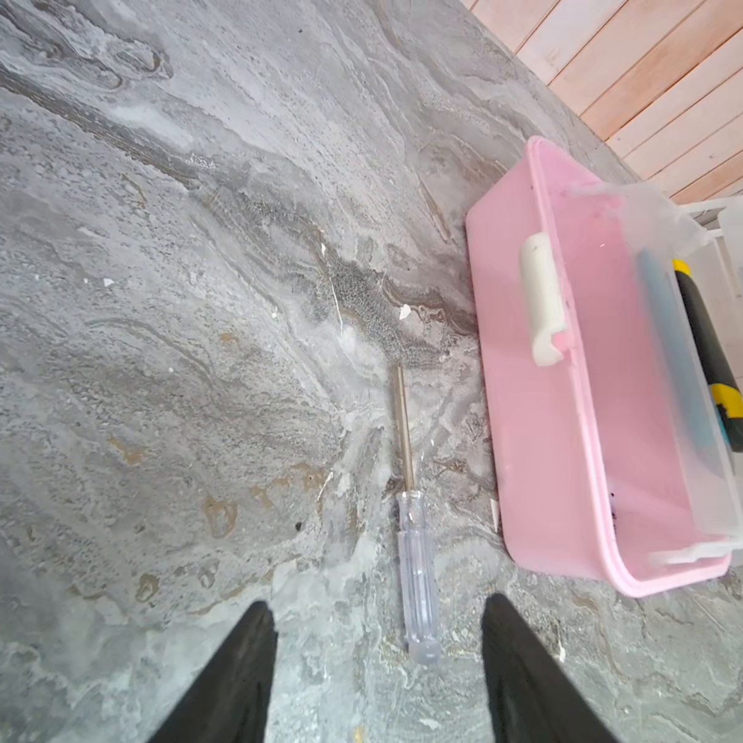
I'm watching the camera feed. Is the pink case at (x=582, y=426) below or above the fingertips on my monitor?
Above.
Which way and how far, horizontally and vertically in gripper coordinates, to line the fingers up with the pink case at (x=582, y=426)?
11 centimetres right; 3 centimetres down.
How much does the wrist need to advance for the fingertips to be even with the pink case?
12 centimetres.
